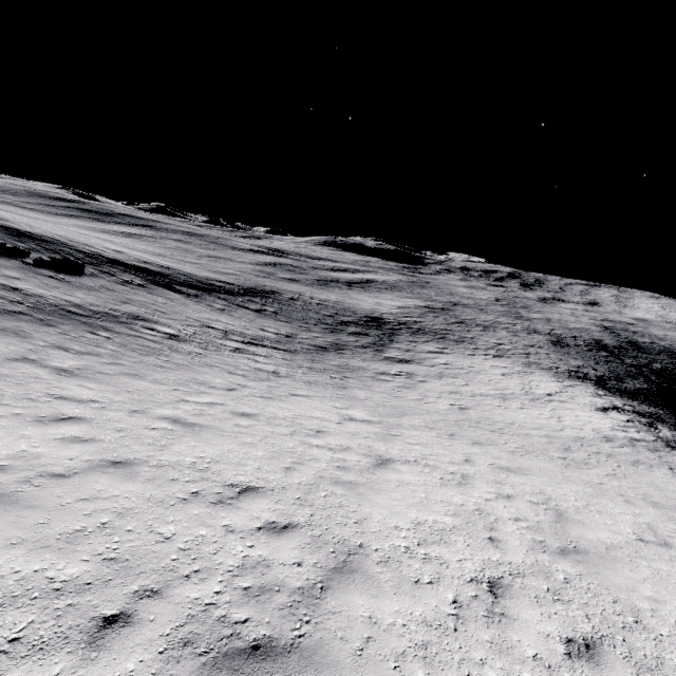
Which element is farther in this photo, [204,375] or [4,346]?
[204,375]

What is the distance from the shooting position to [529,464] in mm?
10945

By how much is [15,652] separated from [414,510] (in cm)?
581

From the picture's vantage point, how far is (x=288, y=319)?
30875 millimetres

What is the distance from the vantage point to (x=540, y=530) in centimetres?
688

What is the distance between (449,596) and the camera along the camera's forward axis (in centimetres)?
454

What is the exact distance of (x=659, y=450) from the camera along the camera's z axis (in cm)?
1488

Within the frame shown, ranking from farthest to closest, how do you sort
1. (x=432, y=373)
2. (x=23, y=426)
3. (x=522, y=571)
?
(x=432, y=373), (x=23, y=426), (x=522, y=571)

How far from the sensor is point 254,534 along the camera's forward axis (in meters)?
4.87

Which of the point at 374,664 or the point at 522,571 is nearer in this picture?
the point at 374,664

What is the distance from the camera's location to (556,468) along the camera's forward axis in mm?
10938

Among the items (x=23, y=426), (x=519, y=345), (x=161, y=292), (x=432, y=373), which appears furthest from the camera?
(x=519, y=345)

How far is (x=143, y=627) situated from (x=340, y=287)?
57.9m

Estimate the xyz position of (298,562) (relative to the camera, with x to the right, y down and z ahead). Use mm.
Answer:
(-533, 3022, 4551)

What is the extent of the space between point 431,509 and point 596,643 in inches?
118

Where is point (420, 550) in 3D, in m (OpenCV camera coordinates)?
(1.33, 3.42, 5.43)

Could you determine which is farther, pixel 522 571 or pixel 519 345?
pixel 519 345

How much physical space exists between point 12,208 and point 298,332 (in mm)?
71401

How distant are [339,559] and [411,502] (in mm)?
2703

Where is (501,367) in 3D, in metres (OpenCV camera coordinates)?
(13.87, 2.47, 28.72)

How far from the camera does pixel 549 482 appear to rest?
9664 millimetres

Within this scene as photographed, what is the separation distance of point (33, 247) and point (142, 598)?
95.7 feet

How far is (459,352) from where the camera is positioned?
104ft
